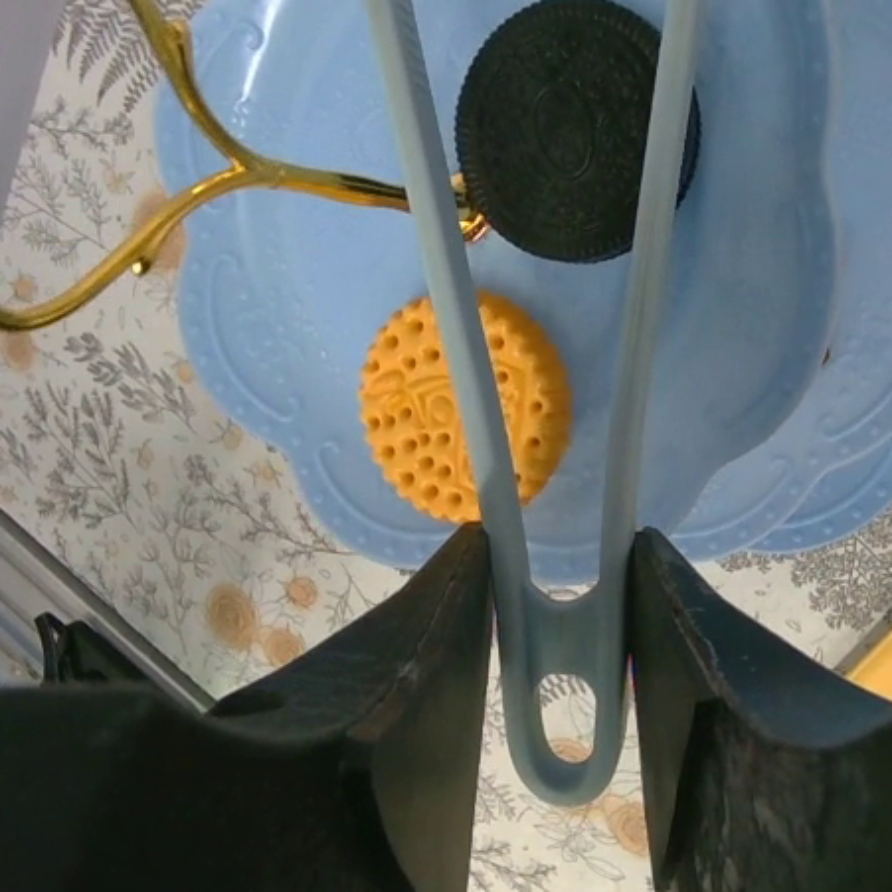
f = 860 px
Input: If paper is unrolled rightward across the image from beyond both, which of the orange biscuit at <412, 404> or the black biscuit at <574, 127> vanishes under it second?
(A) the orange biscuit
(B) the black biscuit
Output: (B)
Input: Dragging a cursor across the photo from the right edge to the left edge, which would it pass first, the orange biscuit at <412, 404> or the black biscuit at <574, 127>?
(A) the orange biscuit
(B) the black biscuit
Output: (B)
